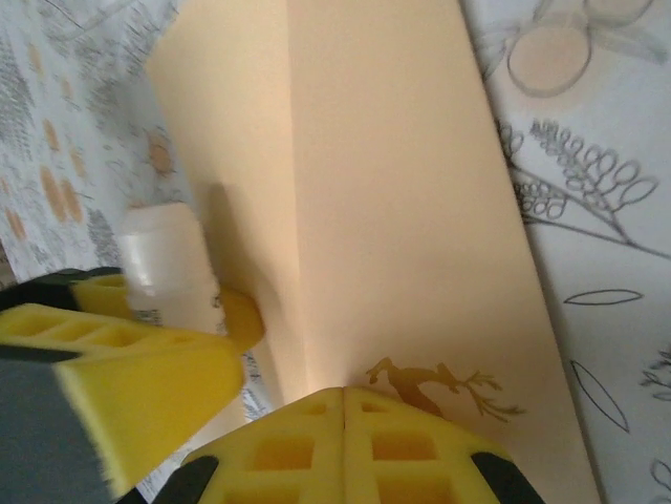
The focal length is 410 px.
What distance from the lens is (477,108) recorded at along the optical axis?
6.8cm

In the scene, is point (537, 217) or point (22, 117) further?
point (22, 117)

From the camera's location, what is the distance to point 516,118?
0.214 ft

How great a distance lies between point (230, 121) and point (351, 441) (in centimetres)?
9.1

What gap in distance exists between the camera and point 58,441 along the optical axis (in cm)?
9.1

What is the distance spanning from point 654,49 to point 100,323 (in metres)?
0.127

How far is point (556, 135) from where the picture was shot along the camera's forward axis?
0.063m

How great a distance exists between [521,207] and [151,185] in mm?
148

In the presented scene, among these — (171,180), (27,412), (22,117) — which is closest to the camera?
(27,412)

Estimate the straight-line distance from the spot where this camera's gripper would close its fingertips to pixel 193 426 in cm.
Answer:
4.0

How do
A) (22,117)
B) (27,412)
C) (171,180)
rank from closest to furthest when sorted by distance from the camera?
(27,412)
(171,180)
(22,117)

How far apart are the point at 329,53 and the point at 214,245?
0.275 ft

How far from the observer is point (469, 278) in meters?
0.078

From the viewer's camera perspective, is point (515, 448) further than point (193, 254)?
No

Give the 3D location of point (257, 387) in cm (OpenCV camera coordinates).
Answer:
(-3.2, 5.3, 15.9)

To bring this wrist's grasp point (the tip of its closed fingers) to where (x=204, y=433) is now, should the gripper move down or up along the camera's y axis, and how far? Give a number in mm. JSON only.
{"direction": "down", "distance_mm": 18}

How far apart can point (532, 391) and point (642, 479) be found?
22 millimetres

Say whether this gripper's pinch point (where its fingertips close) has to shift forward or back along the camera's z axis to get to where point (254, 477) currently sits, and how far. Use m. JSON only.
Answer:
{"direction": "back", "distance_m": 0.035}

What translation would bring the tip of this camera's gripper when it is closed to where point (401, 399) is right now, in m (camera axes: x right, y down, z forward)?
(0.014, 0.000, 0.004)

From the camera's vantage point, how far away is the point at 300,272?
11.2cm

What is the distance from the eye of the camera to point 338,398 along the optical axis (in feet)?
0.273

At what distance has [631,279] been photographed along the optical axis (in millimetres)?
62

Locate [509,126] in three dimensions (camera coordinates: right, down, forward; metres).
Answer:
(0.028, -0.020, 0.066)

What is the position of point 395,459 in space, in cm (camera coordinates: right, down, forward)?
(1.0, 3.7, 7.3)

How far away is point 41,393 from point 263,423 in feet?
0.176

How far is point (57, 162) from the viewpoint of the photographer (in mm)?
251

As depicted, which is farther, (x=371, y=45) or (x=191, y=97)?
(x=191, y=97)
